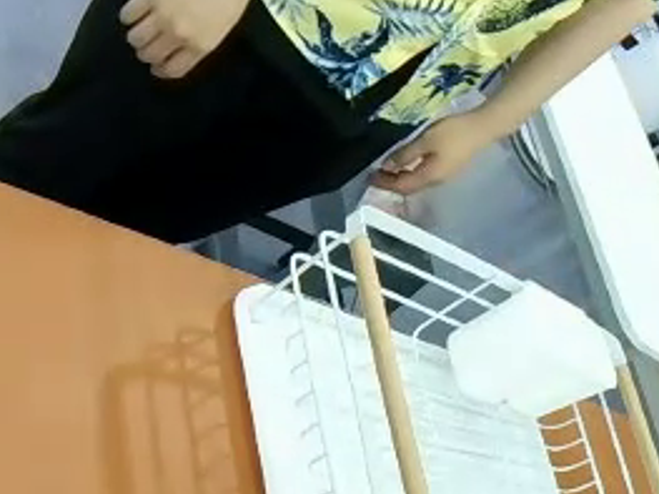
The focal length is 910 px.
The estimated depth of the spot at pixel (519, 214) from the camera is 288.6 centimetres.
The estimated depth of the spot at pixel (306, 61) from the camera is 84.7 centimetres.
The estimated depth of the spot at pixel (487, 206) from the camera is 272.1 centimetres.
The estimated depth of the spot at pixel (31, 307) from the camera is 56.1 centimetres.
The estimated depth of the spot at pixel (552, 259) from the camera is 292.1 centimetres.
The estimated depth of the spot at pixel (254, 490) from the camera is 62.2 centimetres.
